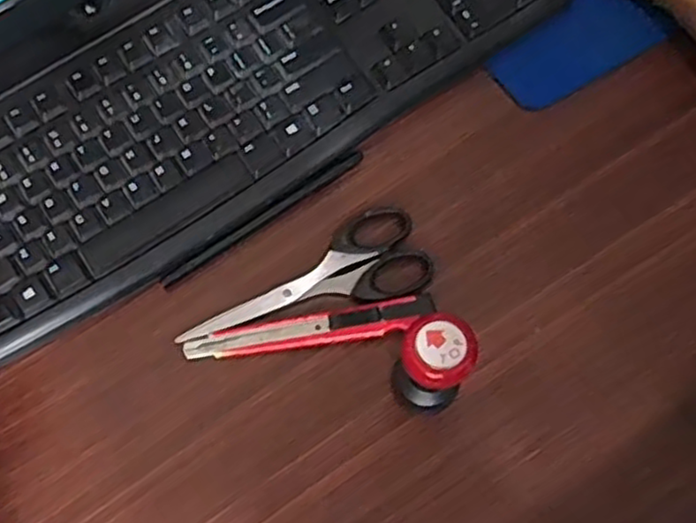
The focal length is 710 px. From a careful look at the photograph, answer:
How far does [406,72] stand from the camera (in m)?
0.464

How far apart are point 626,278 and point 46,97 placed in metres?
0.368

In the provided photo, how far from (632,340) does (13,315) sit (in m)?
0.357

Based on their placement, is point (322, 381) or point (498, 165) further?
point (498, 165)

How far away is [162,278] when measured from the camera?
0.421m

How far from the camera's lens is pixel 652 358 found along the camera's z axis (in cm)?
41.1

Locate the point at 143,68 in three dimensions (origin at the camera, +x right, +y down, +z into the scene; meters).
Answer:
(-0.130, -0.122, 0.451)

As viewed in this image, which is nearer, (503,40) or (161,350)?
(161,350)

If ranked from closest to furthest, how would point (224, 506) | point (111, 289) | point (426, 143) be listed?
point (224, 506) → point (111, 289) → point (426, 143)

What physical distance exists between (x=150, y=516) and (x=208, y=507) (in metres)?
0.032

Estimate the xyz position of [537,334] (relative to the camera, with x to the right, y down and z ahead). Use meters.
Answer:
(0.106, 0.042, 0.412)

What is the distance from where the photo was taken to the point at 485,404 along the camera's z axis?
0.396 m

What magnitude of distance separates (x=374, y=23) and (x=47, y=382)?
303 millimetres

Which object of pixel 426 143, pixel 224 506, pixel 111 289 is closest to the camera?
pixel 224 506

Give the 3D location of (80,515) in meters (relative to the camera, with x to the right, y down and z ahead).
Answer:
(-0.149, 0.141, 0.370)

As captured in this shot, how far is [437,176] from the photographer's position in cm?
45.4

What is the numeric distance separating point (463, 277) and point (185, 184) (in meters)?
0.178

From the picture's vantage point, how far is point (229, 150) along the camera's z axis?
43.8 cm

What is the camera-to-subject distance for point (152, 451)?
38.5 centimetres

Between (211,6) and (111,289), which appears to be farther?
(211,6)

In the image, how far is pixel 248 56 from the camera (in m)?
0.457

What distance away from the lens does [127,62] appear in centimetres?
45.3

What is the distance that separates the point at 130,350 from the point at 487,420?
0.686ft
